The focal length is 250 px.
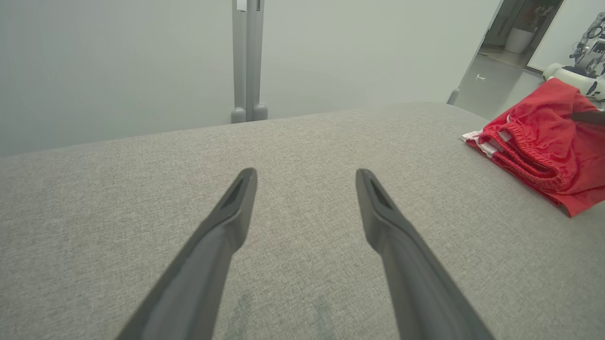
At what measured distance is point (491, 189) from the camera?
11.19 inches

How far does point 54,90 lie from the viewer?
1.395 feet

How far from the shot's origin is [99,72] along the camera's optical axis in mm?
446

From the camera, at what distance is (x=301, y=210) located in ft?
0.697

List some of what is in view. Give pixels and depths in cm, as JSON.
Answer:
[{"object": "garment", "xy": [541, 145], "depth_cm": 31.5}]

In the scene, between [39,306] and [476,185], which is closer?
[39,306]

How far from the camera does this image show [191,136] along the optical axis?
0.298 m

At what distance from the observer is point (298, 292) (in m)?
0.158

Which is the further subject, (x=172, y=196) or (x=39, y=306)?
(x=172, y=196)

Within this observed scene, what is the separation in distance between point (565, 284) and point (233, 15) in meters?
0.643

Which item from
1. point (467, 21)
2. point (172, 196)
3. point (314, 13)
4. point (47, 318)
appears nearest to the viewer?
point (47, 318)

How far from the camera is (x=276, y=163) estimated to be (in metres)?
0.263

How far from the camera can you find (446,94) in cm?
109.4

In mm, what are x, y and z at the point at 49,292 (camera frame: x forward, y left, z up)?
(135, 148, -72)

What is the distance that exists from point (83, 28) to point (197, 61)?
0.651 feet

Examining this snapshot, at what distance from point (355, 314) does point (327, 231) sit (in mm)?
62

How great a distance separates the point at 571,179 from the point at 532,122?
3.66 inches

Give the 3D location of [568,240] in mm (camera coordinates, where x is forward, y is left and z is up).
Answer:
(242, -270, -72)
